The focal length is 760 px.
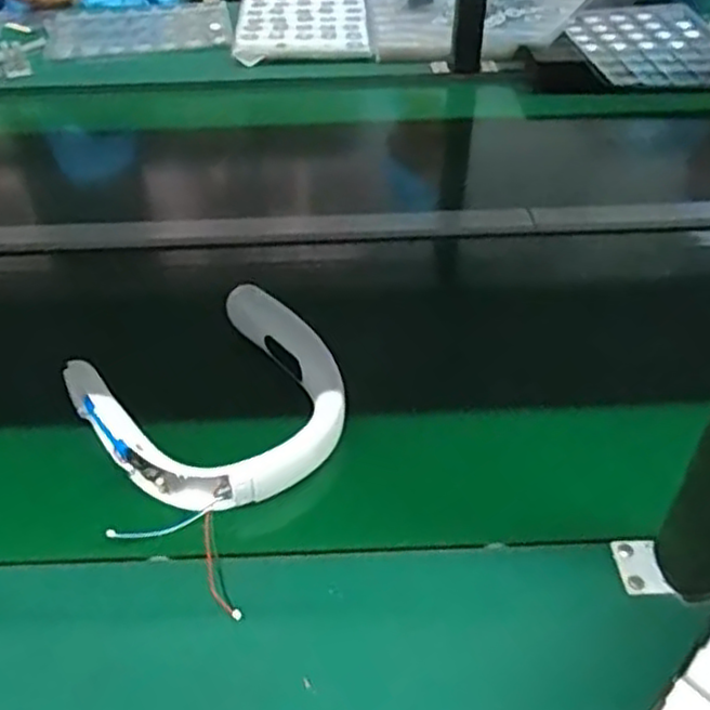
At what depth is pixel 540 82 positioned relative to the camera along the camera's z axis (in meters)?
1.230

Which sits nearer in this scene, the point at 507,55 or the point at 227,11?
the point at 507,55

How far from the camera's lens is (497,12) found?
4.423ft

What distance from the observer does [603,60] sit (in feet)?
3.933

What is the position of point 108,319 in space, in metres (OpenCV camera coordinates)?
(-0.521, -0.074, 1.580)

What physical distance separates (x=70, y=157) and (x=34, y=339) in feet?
1.795

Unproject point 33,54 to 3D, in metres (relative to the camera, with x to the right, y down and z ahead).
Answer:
(-0.578, -0.539, 1.317)

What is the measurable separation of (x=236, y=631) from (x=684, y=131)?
1198mm

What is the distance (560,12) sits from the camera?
4.385 ft

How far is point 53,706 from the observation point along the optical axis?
47.3 centimetres

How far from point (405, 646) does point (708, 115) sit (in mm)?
1129

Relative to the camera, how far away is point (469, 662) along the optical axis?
47.2 cm

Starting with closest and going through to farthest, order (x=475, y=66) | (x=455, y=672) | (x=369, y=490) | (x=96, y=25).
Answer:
(x=455, y=672)
(x=369, y=490)
(x=475, y=66)
(x=96, y=25)

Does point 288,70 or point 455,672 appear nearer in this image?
point 455,672

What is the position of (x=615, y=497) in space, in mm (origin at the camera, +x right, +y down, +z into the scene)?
(208, 114, 624)

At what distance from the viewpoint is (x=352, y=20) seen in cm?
140.5

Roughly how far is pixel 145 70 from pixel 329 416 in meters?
0.921

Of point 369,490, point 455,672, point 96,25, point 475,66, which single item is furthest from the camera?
point 96,25

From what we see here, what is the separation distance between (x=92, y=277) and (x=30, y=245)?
68.8cm

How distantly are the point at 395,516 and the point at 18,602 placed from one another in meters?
0.296

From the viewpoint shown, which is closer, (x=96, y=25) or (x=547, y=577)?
(x=547, y=577)

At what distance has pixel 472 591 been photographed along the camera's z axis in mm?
504

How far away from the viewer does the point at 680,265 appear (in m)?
1.284
